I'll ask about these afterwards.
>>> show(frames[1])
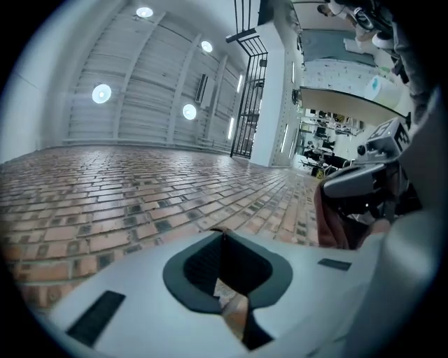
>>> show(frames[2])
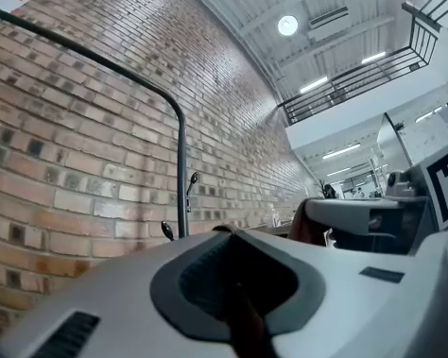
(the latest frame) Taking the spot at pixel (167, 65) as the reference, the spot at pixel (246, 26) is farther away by 188.1 centimeters.
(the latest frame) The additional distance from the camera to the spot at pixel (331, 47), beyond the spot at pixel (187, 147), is 217.2 centimeters.
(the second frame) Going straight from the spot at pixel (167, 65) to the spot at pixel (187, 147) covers 56.2 centimeters.
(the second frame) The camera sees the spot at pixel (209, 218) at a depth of 70.3 centimeters.
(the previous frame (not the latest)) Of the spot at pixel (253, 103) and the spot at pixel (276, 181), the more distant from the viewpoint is the spot at pixel (253, 103).
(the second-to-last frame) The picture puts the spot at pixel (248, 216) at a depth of 42.7 centimeters.
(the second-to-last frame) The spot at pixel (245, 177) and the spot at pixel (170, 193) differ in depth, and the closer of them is the spot at pixel (170, 193).
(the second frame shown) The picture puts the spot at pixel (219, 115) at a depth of 101.1 centimeters.
